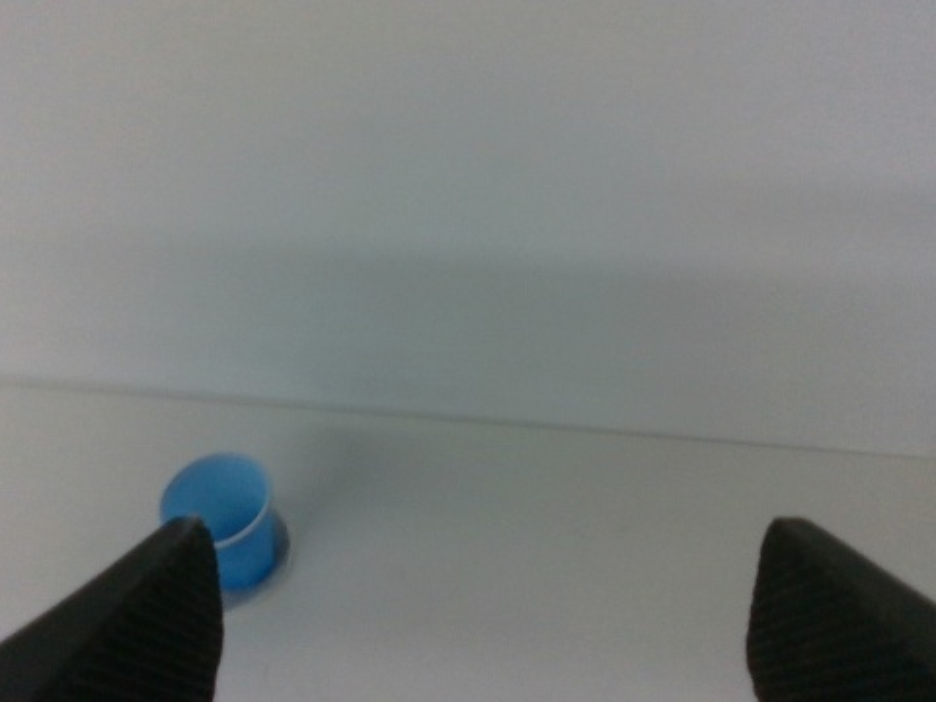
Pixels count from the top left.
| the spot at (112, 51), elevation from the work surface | 31.8 cm |
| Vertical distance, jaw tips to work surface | 45.5 cm |
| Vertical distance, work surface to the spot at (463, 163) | 25.3 cm |
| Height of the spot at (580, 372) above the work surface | 7.0 cm |
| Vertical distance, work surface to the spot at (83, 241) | 17.6 cm |
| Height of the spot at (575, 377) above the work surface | 6.5 cm |
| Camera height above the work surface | 56.5 cm |
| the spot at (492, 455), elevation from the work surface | 0.0 cm |
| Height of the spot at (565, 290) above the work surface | 15.3 cm |
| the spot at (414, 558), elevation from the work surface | 0.0 cm |
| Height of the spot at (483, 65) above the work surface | 31.6 cm |
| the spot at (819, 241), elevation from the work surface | 20.5 cm |
